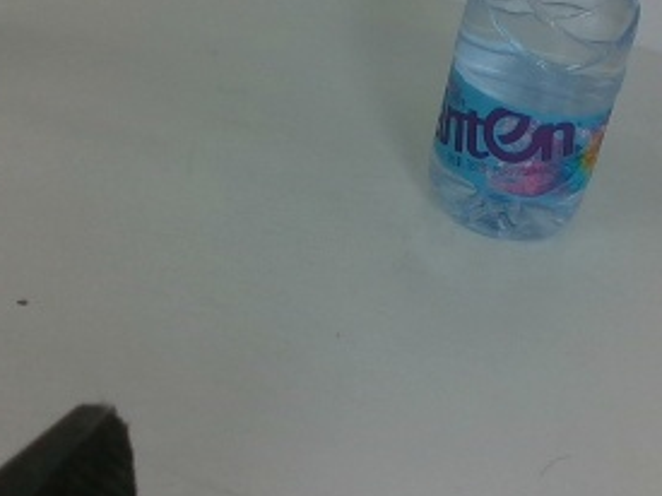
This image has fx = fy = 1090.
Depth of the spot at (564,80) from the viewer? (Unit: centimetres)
Roughly 38.4 cm
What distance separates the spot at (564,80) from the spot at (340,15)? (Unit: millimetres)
Roughly 223 mm
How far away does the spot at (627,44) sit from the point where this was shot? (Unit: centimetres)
Roughly 38.9 cm
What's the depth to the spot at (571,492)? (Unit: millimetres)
Roughly 327 mm
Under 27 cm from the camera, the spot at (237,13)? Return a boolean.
False
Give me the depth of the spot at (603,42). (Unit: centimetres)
Roughly 37.8 cm
